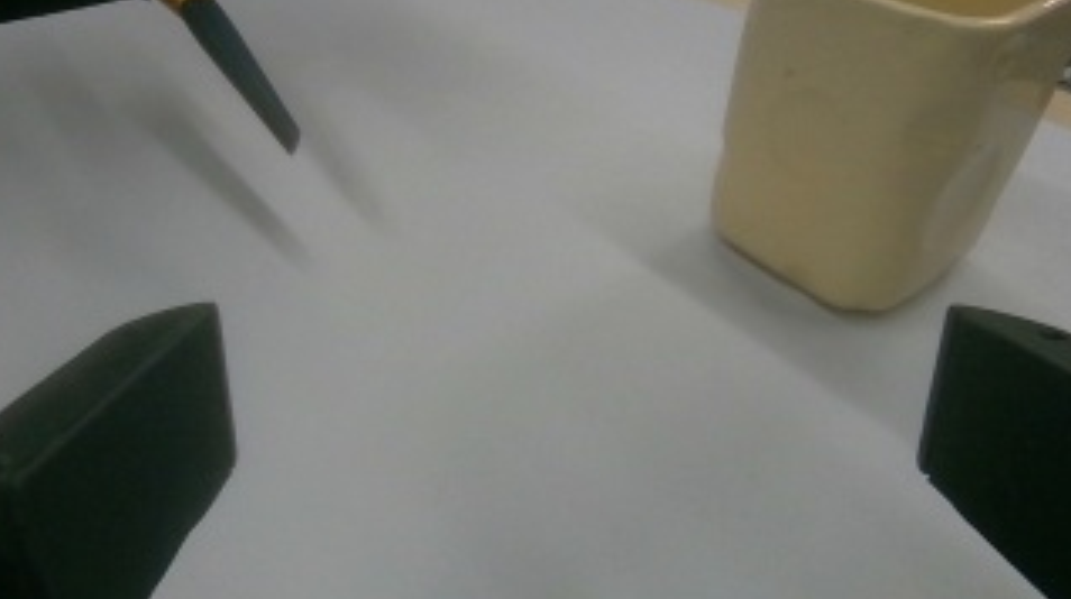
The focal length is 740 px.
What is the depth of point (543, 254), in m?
0.29
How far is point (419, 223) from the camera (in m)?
0.31
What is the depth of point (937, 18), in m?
0.19
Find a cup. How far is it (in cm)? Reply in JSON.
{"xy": [897, 112], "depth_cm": 20.9}
